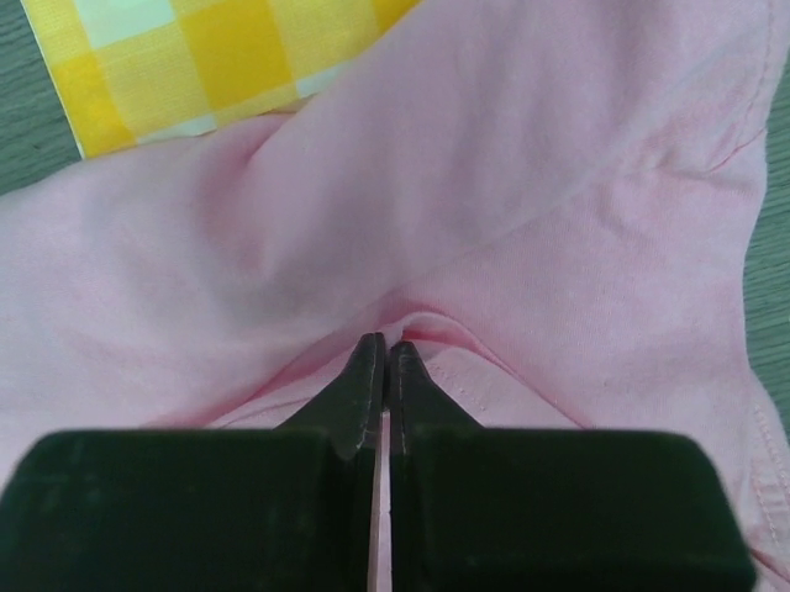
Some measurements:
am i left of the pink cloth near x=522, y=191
yes

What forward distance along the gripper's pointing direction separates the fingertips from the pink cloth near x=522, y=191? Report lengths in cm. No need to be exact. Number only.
2

